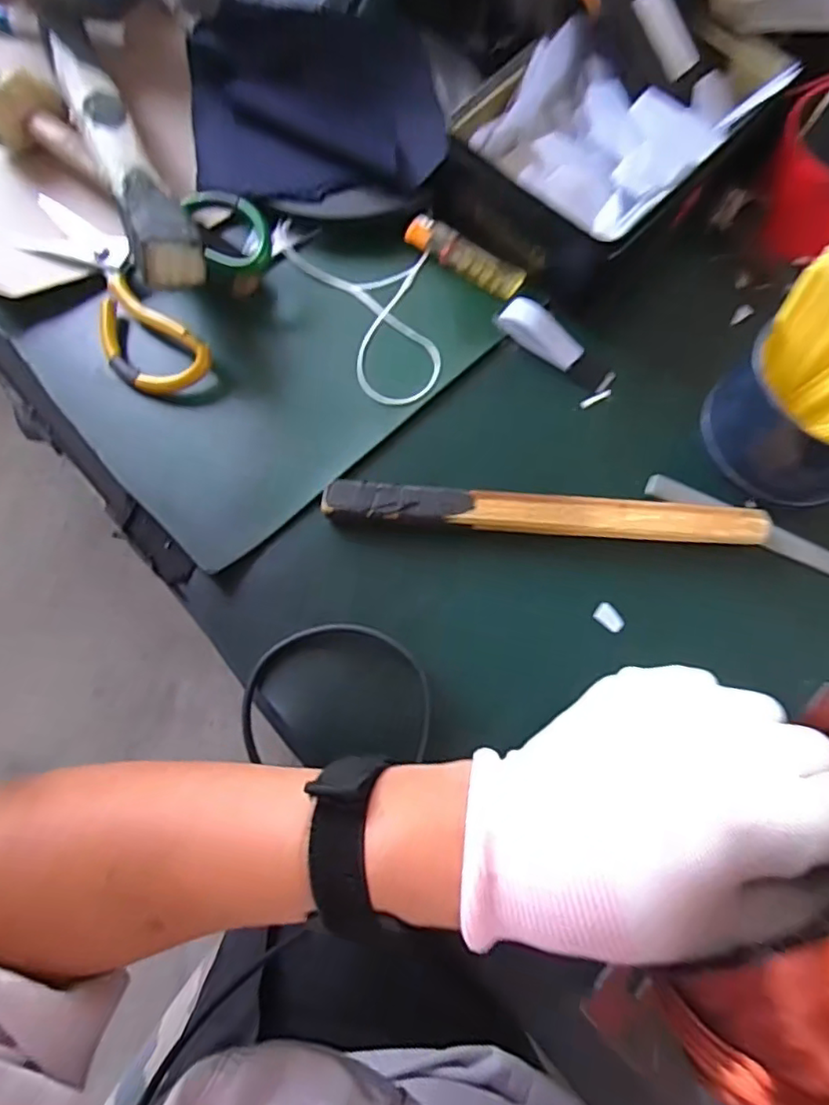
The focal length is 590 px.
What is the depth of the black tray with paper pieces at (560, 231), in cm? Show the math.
Edges: (476, 243), (725, 32)
Real size across the line of sight ≈ 22.7 cm
Size in the image = √((725 - 476)² + (243 - 32)²) = 326 px
Distance from the camera = focal length × real size / size in the image = 590 × 22.7 / 326 = 41.1 cm
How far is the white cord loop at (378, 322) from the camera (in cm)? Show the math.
Edges: (284, 234), (393, 407)
Real size across the line of sight ≈ 14.0 cm
Size in the image = √((393 - 284)² + (407 - 234)²) = 204 px
Distance from the camera = focal length × real size / size in the image = 590 × 14.0 / 204 = 40.5 cm
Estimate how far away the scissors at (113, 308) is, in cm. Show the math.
Edges: (37, 196), (192, 389)
Real size across the line of sight ≈ 16.7 cm
Size in the image = √((192 - 37)² + (389 - 196)²) = 248 px
Distance from the camera = focal length × real size / size in the image = 590 × 16.7 / 248 = 39.7 cm
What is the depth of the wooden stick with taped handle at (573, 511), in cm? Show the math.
Edges: (322, 500), (772, 528)
Real size across the line of sight ≈ 26.9 cm
Size in the image = √((772 - 322)² + (528 - 500)²) = 451 px
Distance from the camera = focal length × real size / size in the image = 590 × 26.9 / 451 = 35.2 cm
